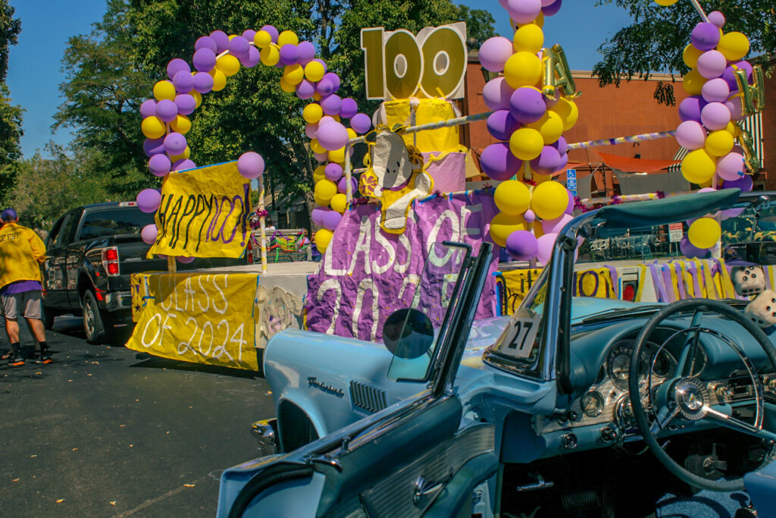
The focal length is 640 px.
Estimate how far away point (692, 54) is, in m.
7.668
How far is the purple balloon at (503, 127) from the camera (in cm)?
604.3
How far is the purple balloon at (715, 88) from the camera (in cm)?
723.4
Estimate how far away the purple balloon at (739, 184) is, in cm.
751.6
